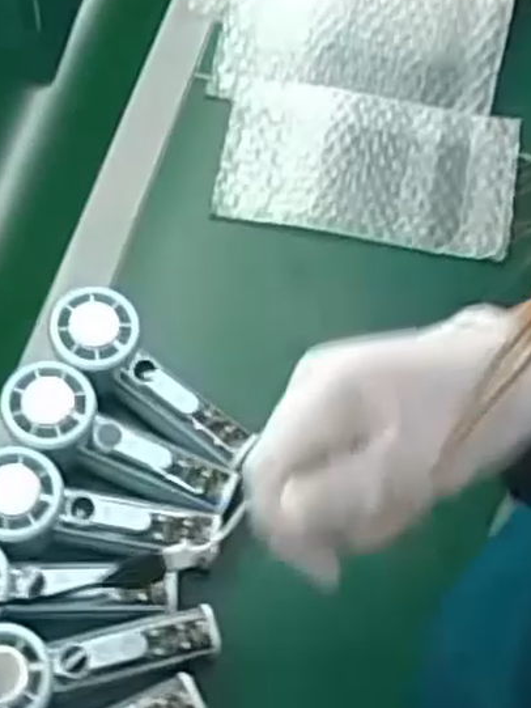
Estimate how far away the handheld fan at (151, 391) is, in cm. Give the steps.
Opposite edges: (56, 302), (251, 446)
Real size ≈ 15.4 cm
Size in pixels = √((251 - 56)² + (446 - 302)²) = 242 px
Focal length ≈ 940 px
Depth = focal length × real size / size in pixels = 940 × 15.4 / 242 = 59.8 cm
